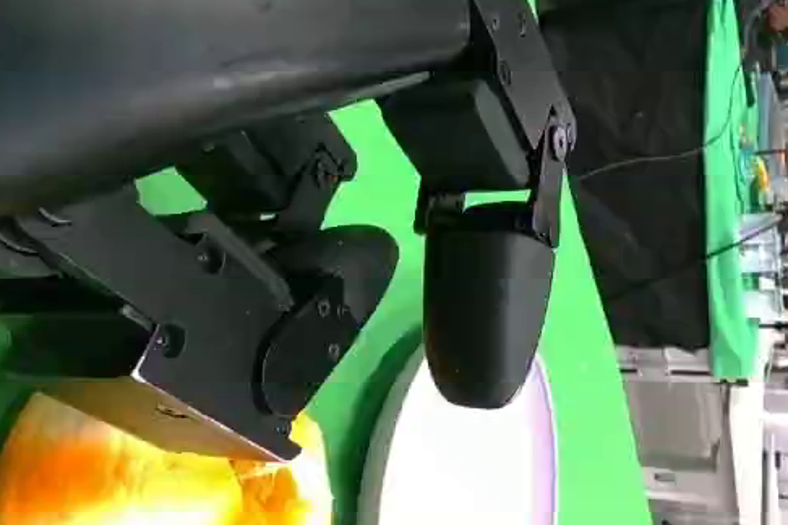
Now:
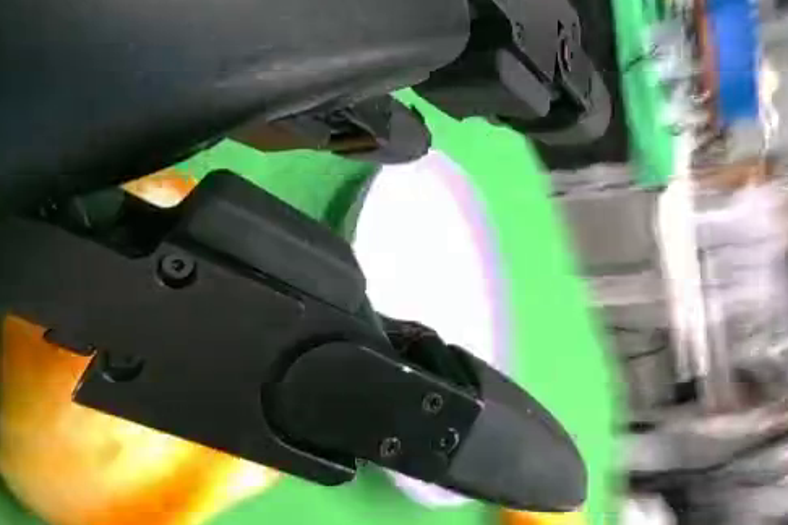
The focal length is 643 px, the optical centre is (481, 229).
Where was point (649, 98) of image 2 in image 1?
[734, 288]
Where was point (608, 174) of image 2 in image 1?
[679, 359]
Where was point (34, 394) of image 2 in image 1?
out of view
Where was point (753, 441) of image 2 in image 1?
out of view
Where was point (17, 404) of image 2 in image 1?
out of view
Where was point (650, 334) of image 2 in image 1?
out of view
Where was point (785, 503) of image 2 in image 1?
out of view
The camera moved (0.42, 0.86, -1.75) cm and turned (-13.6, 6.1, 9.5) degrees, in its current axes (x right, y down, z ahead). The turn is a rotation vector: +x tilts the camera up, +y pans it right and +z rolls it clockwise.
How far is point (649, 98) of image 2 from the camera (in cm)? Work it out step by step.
Match in image 1: (734, 288)
Lens distortion: small
Without the rotation = (734, 288) rotated by (13.6, -6.1, -9.5) degrees = (654, 99)
Parallax in x = 654 - 649 = 5 px, too small to triangulate
Depth by eye ≈ 106.6 cm
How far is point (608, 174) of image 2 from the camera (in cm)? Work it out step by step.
Match in image 1: (679, 359)
Lens distortion: small
Without the rotation = (679, 359) rotated by (13.6, -6.1, -9.5) degrees = (609, 176)
Parallax in y = 176 - 174 = 2 px, too small to triangulate
Depth by eye ≈ 118.6 cm
